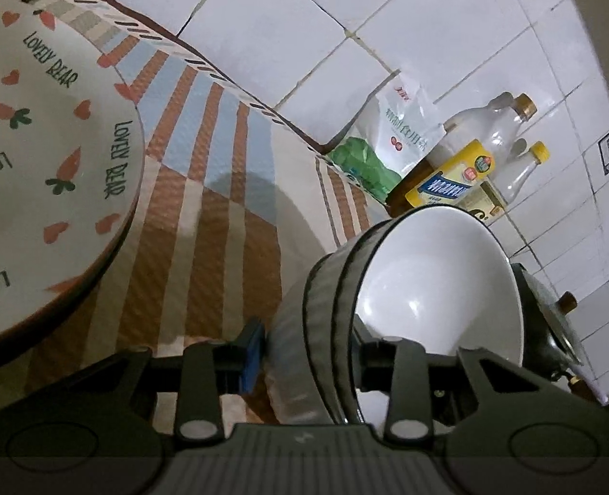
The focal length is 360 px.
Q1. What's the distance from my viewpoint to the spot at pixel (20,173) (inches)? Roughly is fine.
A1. 4 inches.

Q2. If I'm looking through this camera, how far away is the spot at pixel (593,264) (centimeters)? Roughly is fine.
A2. 82 centimeters.

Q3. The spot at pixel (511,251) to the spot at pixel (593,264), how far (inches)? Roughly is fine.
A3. 17 inches.

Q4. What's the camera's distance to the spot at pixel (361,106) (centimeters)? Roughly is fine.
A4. 43 centimeters.

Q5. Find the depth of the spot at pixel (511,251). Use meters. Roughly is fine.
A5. 0.71 meters.

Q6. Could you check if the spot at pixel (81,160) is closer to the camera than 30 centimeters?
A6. Yes.

